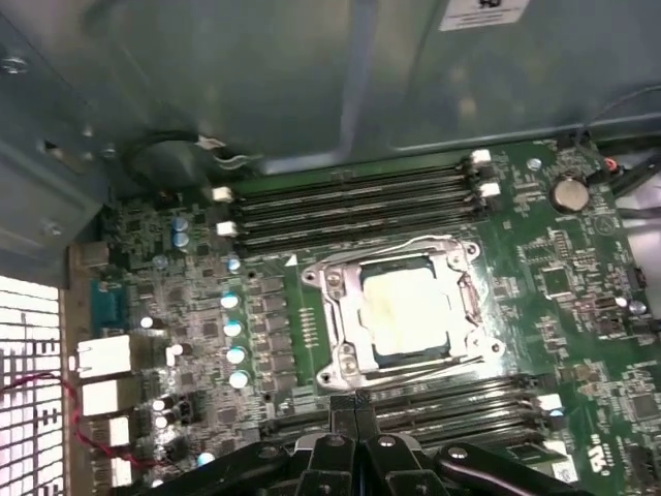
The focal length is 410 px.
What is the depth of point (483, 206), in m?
0.229
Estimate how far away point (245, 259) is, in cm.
23.0
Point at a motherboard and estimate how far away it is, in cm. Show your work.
Position in the image: (465, 286)
Edges: (91, 317), (652, 317)
Size in the image = 652 − 91 = 561 px
True size ≈ 30.7 cm
Distance from the camera = focal length × true size / size in the image = 410 × 30.7 / 561 = 22.4 cm
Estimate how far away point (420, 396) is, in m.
0.215
